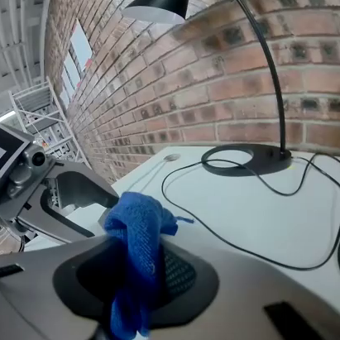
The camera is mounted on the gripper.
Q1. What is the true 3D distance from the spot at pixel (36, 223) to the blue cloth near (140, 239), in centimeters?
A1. Approximately 10.8 cm

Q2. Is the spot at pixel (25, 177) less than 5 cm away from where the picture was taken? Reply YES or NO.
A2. NO

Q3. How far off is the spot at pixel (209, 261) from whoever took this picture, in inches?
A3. Approximately 5.2 in

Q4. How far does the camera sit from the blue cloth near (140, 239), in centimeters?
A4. Approximately 7.3 cm

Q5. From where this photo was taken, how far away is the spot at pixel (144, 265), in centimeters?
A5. Approximately 6.6 cm

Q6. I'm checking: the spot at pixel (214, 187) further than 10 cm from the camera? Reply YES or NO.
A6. YES

